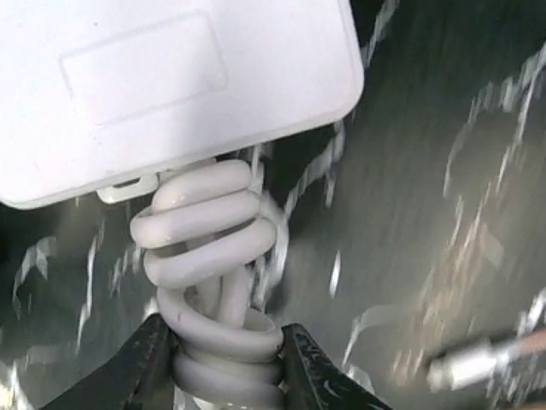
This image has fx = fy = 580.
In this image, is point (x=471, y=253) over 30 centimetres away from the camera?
nope
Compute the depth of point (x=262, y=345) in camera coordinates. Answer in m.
0.124
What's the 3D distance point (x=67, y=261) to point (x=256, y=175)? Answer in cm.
6.4
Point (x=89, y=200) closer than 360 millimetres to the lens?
yep
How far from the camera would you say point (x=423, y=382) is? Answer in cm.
19.6
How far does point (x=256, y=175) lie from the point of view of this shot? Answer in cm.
16.5
